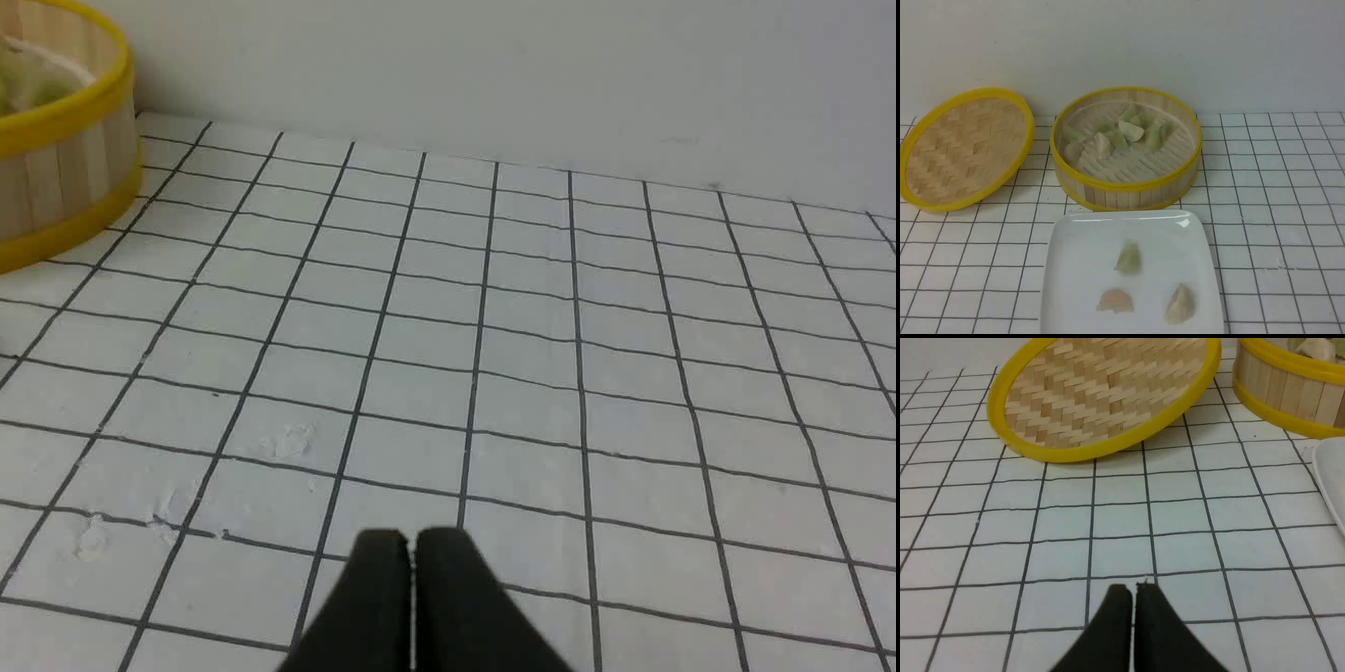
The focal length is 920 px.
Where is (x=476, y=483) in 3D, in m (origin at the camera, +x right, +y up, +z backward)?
(0.011, -0.056, -0.350)

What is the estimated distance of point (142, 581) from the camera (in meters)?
0.292

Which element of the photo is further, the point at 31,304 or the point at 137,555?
the point at 31,304

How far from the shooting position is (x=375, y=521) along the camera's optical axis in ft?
1.074

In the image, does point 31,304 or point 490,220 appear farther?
point 490,220

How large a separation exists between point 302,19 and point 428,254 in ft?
0.619

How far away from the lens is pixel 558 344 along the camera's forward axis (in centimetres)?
43.7

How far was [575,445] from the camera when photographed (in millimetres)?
376

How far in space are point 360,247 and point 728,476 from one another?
0.734 feet

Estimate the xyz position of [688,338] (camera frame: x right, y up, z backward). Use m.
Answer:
(0.115, -0.001, -0.456)

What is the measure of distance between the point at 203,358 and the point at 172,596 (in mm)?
130

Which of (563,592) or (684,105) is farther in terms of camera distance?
(684,105)

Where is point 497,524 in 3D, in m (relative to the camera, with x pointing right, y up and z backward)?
(0.018, -0.068, -0.334)

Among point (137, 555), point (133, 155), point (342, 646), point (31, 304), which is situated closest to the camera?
point (342, 646)

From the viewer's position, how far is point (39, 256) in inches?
17.32

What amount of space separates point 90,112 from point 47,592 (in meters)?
0.248

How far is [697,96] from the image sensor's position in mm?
589

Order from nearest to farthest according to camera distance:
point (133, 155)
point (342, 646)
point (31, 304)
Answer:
point (342, 646) → point (31, 304) → point (133, 155)

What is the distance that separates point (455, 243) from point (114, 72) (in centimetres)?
19.6

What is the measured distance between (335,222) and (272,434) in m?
0.187

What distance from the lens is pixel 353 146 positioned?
611 mm

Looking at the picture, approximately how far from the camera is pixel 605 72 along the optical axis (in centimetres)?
58.3

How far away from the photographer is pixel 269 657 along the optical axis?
27.5 centimetres
